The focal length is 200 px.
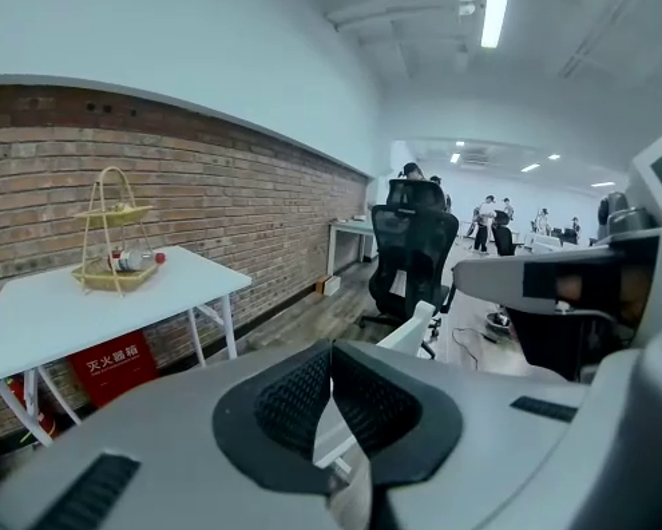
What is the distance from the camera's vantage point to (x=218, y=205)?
1027mm

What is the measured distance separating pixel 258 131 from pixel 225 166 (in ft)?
1.144

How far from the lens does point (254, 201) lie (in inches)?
49.13

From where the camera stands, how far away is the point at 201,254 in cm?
100.9

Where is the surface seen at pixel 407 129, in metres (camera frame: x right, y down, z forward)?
(1.159, -2.011, 2.540)

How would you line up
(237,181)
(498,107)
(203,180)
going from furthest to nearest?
(498,107) → (237,181) → (203,180)

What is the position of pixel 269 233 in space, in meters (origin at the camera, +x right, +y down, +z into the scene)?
(-0.452, -0.226, 1.441)

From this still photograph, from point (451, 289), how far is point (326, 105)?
1775 mm

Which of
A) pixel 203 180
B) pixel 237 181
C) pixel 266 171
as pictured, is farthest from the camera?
pixel 266 171

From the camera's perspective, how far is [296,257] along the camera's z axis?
70.89 inches

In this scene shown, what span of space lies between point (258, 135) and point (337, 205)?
1305 mm

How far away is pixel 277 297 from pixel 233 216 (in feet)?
2.664

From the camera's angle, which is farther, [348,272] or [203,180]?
[348,272]

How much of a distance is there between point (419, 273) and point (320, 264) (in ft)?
4.071

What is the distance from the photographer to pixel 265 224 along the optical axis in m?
1.384

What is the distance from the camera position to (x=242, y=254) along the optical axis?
127.0 centimetres

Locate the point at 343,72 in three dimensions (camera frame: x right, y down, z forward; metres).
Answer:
(0.126, -1.898, 1.506)

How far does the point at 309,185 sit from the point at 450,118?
93.47 inches

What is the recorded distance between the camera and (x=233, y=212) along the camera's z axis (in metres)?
1.126

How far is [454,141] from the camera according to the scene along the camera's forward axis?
2.344 metres

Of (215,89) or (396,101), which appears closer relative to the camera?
(215,89)

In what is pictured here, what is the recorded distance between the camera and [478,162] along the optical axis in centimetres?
352.3

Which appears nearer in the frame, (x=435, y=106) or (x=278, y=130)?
(x=278, y=130)
